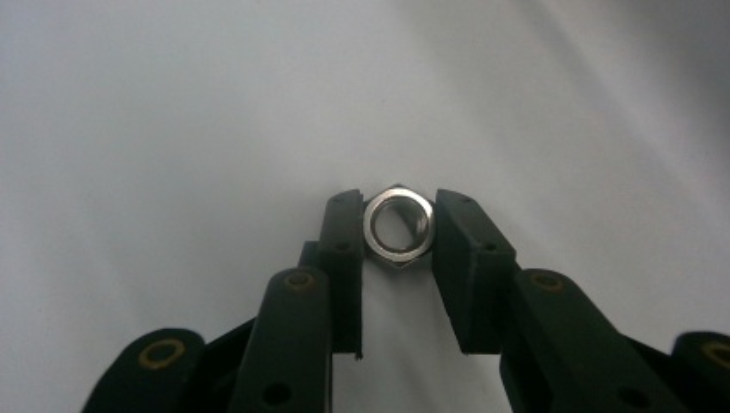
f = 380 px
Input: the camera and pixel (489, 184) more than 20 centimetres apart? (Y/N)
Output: N
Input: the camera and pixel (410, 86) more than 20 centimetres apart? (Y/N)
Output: N
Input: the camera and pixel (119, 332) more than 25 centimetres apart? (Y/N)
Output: N
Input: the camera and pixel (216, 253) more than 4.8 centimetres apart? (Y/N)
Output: Y
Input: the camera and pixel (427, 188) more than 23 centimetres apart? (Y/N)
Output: N
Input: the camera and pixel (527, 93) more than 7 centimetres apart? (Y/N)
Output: Y
